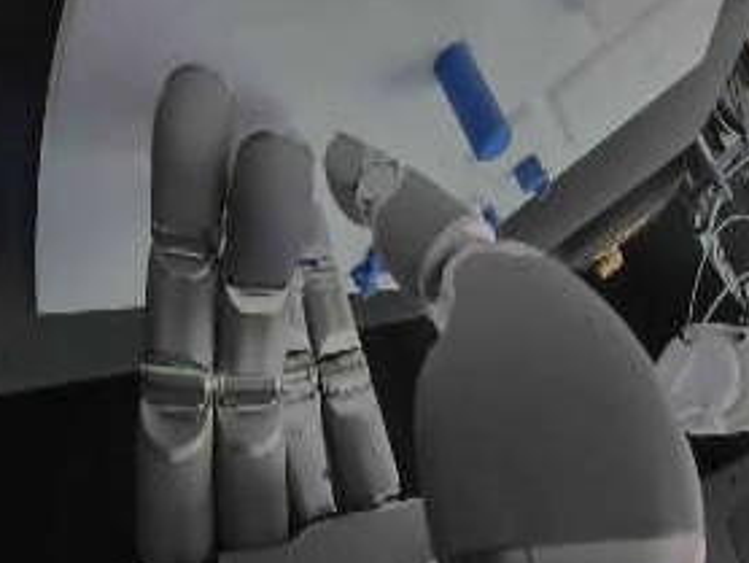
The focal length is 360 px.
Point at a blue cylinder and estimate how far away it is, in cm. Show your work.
Position in the image: (478, 109)
Edge pixels: (448, 50), (498, 154)
Size in the image = √((498 - 448)² + (154 - 50)²) = 115 px
True size ≈ 3.9 cm
Depth = focal length × true size / size in the image = 360 × 3.9 / 115 = 12.2 cm
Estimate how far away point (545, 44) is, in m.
0.162
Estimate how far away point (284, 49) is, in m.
0.102
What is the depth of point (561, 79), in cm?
19.6
